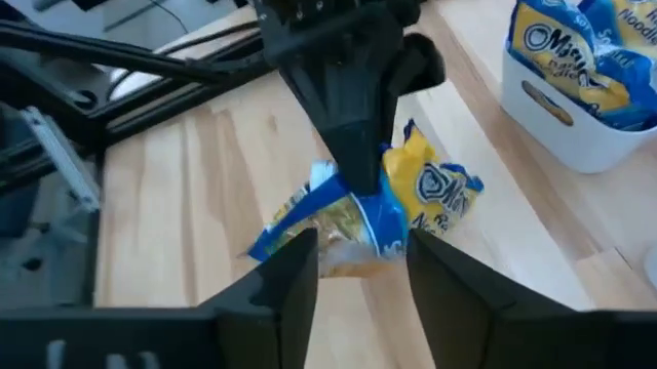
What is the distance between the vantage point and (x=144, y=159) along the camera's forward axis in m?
0.49

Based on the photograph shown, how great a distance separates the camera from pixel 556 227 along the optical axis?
292 millimetres

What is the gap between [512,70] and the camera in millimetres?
295

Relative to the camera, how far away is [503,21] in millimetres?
408

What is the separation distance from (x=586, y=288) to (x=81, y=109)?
660mm

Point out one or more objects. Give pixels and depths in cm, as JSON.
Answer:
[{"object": "packet", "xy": [425, 190], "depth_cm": 15.4}]

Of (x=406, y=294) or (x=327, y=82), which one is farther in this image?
(x=406, y=294)

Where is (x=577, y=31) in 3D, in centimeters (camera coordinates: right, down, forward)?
(17.4, -10.9, 23.1)

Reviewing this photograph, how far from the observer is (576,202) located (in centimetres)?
29.6

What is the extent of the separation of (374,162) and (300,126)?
29.3cm

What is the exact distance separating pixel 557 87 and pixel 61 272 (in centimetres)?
60.4

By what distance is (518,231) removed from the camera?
0.30 m

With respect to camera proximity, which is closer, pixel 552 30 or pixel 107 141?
pixel 552 30

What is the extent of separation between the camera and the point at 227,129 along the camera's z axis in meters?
0.47

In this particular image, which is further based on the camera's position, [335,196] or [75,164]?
[75,164]

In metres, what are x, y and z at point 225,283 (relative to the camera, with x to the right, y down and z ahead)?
(-0.117, 0.108, 0.363)

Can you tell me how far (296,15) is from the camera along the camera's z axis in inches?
5.87

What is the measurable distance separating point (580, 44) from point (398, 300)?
246 mm
